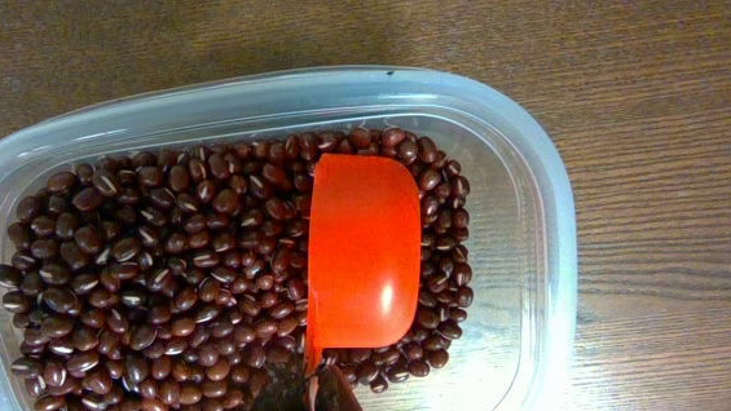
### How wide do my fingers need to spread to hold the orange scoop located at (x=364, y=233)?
About 1.2 in, judging by the image.

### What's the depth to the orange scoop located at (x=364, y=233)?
Looks like 4.4 in.

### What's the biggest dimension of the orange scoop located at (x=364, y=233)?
It's about 2.1 in long.

